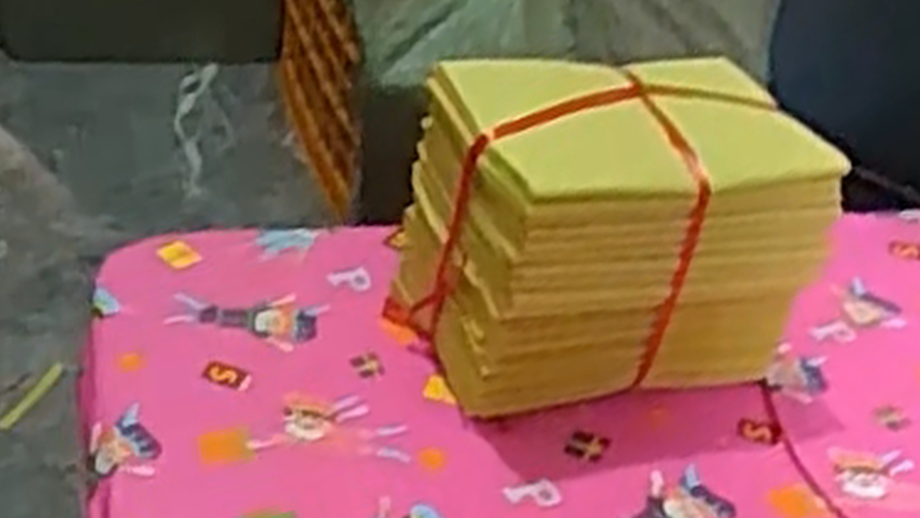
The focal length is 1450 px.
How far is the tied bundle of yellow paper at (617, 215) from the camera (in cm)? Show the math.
Opposite edges: (400, 229), (833, 229)
Physical size ≈ 21.3 cm
Size in the image = 833 − 400 = 433 px
Distance = focal length × physical size / size in the image = 1450 × 21.3 / 433 = 71.3 cm
